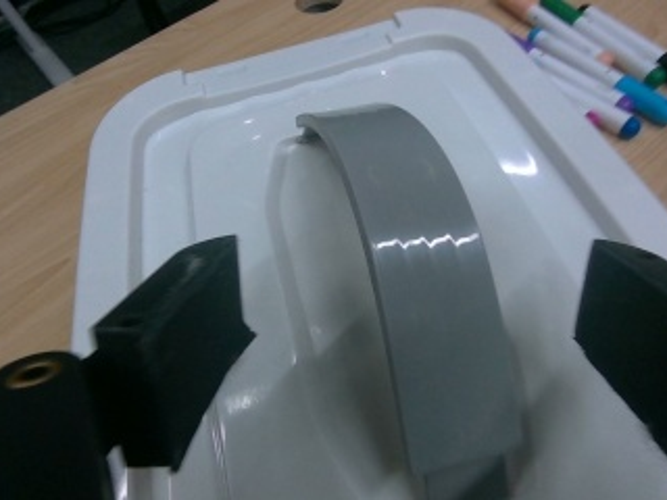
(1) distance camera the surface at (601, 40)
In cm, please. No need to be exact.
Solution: The camera is 35 cm from the surface at (601, 40).
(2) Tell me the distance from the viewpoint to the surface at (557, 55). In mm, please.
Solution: Roughly 351 mm.
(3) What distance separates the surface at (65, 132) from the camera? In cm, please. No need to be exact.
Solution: Its depth is about 40 cm.
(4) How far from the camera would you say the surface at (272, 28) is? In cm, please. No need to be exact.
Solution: Close to 43 cm.
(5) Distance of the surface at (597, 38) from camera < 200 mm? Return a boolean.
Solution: False
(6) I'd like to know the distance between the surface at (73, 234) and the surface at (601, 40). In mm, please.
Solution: Just about 430 mm.
